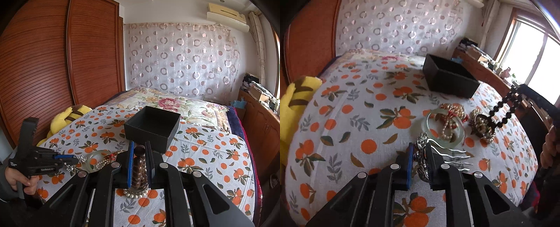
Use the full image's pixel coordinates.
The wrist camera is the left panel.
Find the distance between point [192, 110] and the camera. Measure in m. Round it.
Approximately 1.02 meters.
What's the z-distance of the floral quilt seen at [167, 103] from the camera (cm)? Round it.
Approximately 119 centimeters.
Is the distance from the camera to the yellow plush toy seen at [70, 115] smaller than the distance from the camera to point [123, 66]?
Yes.
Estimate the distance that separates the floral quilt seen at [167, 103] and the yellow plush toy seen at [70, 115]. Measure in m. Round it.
Approximately 0.99 meters.
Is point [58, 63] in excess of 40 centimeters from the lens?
Yes.
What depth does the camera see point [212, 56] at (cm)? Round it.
Approximately 137 centimeters.
